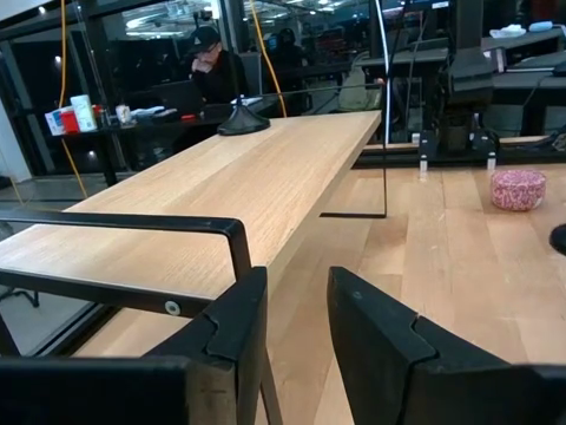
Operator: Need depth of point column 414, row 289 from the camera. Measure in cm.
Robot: 39 cm
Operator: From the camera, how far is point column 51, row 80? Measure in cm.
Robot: 380 cm
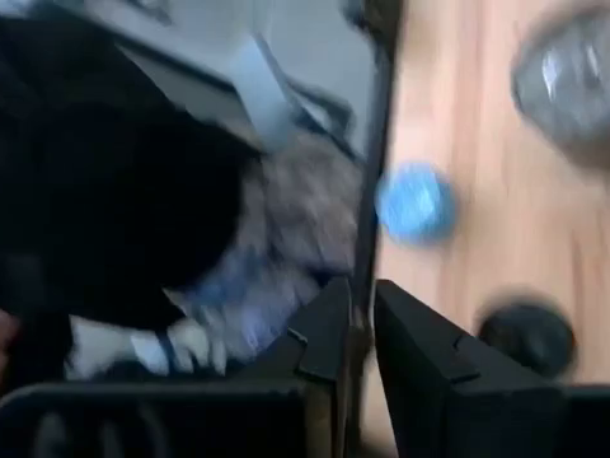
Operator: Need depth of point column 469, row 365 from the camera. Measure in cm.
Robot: 6 cm
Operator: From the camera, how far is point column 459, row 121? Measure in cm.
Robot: 35 cm
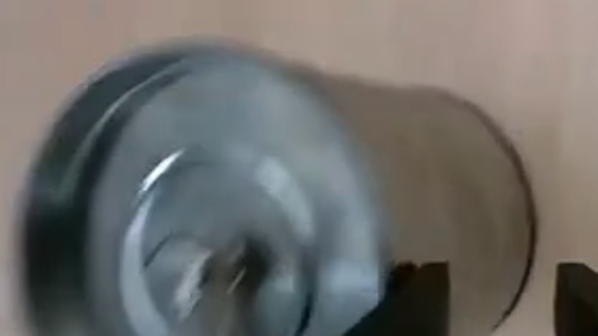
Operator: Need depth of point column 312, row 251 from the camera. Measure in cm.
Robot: 12 cm
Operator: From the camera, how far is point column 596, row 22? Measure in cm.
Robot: 16 cm
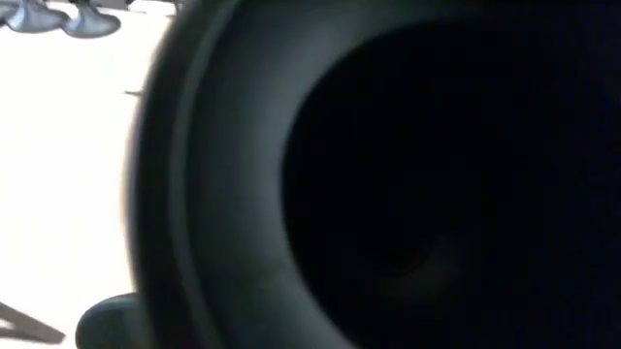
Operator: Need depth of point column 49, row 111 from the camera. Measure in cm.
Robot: 31 cm
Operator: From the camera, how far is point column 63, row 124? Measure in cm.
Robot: 30 cm
